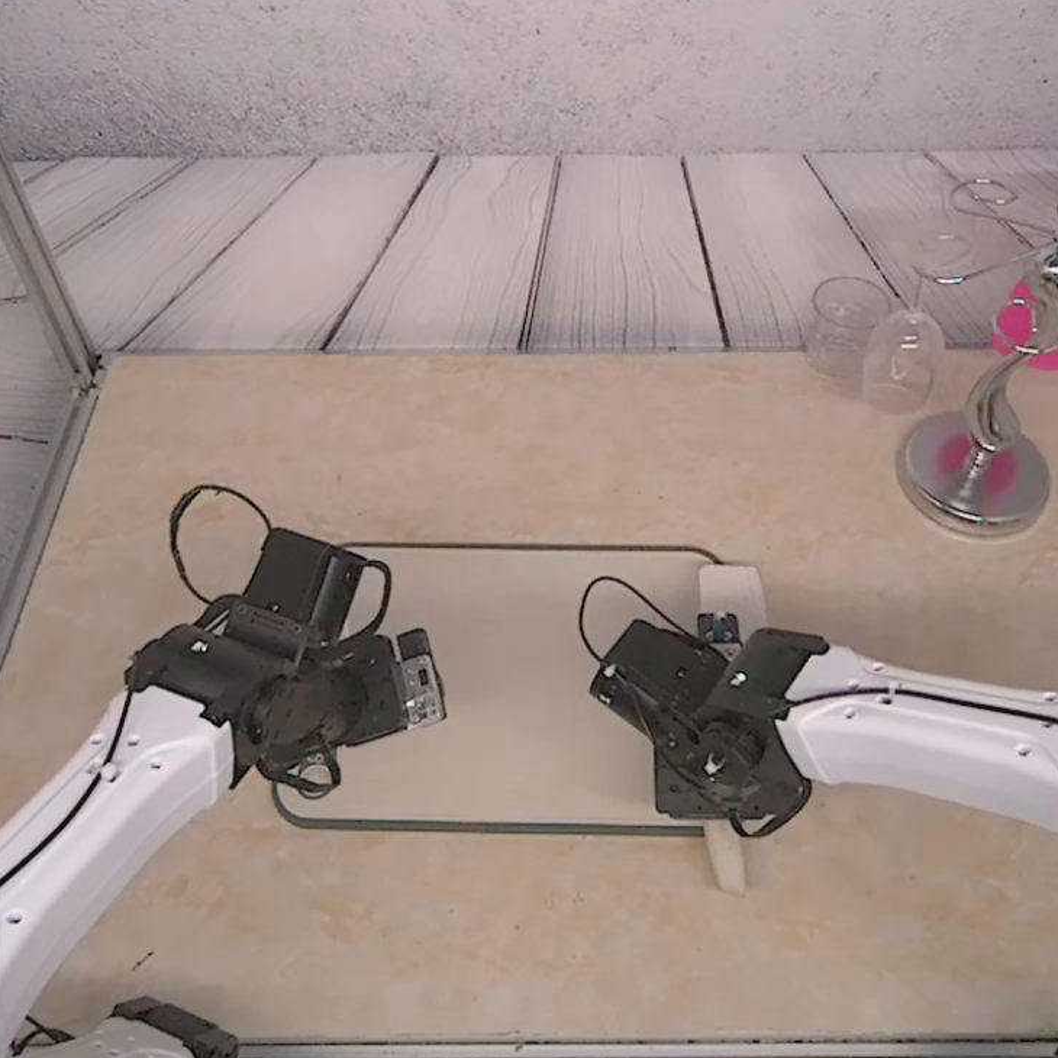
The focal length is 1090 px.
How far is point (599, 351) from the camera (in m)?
1.273
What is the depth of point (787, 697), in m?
0.608
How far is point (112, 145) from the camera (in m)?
1.070
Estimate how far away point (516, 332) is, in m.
1.254
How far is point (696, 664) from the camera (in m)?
0.697
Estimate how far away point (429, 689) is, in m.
0.763
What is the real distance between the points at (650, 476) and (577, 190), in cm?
30.1
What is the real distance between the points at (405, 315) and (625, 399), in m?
0.266
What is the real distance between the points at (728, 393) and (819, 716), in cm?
65.7
